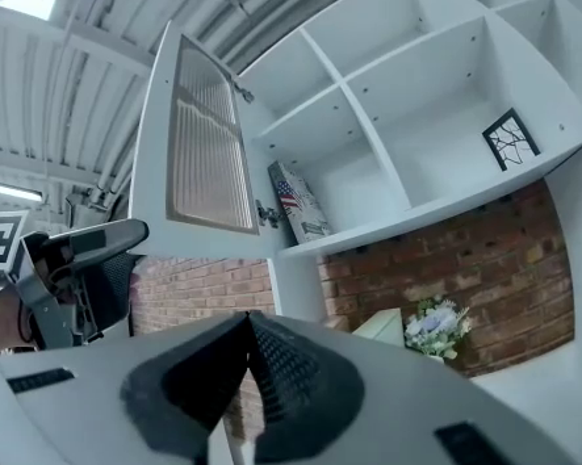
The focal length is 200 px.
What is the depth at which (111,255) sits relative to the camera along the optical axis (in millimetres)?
139

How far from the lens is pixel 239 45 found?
0.852 m

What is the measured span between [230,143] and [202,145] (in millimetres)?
91

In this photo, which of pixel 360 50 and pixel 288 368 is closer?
pixel 288 368

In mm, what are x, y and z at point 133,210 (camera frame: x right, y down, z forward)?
(-200, -24, 202)

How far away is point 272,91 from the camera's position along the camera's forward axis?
63.4 centimetres

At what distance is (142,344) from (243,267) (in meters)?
0.827

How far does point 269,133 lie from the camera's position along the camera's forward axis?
0.472 meters

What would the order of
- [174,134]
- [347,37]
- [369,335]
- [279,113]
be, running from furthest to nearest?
[279,113], [347,37], [369,335], [174,134]

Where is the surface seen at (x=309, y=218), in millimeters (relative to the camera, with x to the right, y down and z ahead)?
(46, -34, 499)

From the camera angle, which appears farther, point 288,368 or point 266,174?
point 266,174

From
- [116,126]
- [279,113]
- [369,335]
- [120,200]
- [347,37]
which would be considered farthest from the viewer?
[120,200]

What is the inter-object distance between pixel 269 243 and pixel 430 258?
44.7 centimetres

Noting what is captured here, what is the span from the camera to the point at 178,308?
111.5cm

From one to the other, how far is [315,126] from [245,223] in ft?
1.060

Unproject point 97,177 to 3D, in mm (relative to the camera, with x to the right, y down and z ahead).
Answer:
(-2623, -705, 1861)

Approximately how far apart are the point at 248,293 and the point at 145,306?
1270mm

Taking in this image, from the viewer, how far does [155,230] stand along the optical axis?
0.736 ft

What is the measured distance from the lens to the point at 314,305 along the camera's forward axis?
1.756 ft

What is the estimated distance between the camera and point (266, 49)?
96.6 cm

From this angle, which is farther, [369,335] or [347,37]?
[347,37]

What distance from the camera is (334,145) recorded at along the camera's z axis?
580 millimetres

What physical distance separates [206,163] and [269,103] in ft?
1.696
